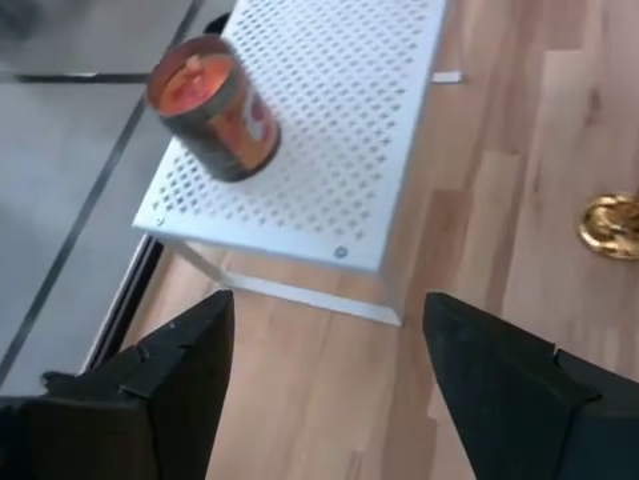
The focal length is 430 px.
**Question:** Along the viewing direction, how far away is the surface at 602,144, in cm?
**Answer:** It's about 44.3 cm away.

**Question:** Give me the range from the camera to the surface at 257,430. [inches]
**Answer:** 16.7 in, roughly.

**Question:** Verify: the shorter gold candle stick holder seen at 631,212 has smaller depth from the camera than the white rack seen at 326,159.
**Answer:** nope

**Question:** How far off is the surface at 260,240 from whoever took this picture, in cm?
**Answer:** Maybe 33.0 cm.

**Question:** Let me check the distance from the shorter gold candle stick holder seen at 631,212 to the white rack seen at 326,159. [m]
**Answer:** Close to 0.279 m.

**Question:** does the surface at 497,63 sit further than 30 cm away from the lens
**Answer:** yep

